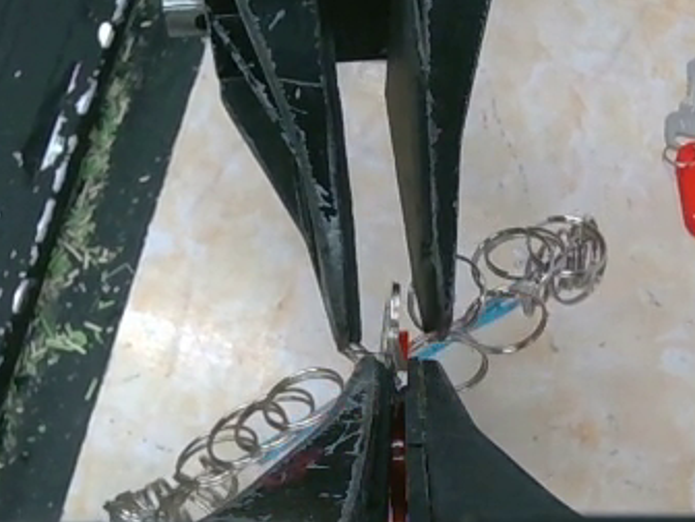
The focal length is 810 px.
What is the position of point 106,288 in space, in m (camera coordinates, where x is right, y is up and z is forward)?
(-0.107, -0.013, 0.373)

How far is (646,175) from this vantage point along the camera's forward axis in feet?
1.244

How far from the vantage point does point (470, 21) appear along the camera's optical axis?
0.152 metres

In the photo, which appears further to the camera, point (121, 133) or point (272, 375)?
point (121, 133)

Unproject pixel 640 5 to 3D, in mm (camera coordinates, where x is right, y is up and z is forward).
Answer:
(149, 130, 401)

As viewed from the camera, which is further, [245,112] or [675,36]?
[675,36]

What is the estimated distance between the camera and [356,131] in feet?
1.247

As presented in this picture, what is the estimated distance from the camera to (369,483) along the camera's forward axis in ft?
0.301

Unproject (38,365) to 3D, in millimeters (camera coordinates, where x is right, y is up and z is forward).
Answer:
(-133, -45, 364)

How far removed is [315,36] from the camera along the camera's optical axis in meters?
0.150

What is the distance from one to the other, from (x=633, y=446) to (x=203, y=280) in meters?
0.203

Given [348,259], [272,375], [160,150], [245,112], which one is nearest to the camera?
[348,259]

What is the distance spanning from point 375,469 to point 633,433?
287 millimetres

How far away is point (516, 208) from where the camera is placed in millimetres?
372

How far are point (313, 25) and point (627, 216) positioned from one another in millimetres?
265

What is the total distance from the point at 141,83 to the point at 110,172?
46 mm

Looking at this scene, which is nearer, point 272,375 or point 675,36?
point 272,375

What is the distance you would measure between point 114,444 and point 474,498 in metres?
0.285

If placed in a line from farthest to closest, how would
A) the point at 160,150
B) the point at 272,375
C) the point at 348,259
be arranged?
the point at 160,150 → the point at 272,375 → the point at 348,259

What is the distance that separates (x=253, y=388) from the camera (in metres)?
0.350

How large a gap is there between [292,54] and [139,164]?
0.827ft

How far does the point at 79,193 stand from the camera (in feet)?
1.254

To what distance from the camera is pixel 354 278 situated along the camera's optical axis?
6.59 inches
